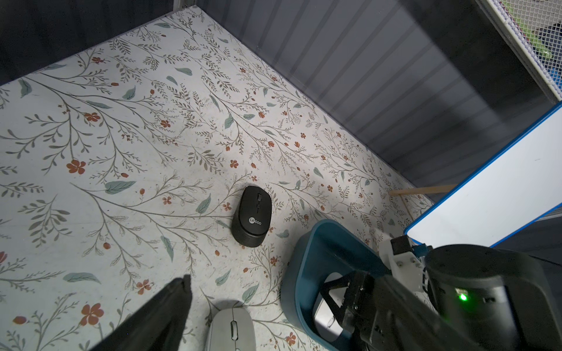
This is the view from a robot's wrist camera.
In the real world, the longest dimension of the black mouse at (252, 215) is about 0.094 metres.
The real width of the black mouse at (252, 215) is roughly 0.058 metres.
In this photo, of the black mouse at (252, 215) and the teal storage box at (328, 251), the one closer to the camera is the black mouse.
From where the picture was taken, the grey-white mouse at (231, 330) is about 0.233 metres away.
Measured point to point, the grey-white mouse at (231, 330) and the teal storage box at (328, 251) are 0.221 metres apart.
